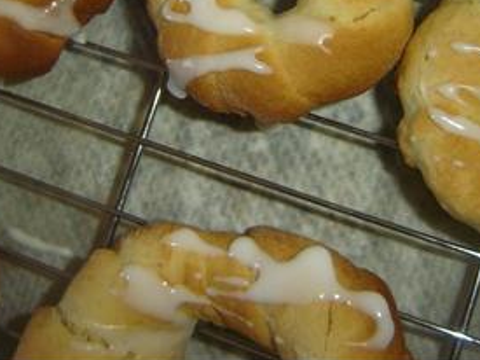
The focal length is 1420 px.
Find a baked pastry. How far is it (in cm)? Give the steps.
Pixel: (220, 294)
Edges: (32, 318), (391, 297)
Span in the image = sqrt((391 - 32)^2 + (318 - 297)^2) = 360 px
Actual span ≈ 8.8 cm
Depth = focal length * actual span / span in the image = 1420 * 8.8 / 360 = 34.7 cm
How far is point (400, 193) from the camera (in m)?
0.37
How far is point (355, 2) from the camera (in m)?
0.34
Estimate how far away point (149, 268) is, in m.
0.35
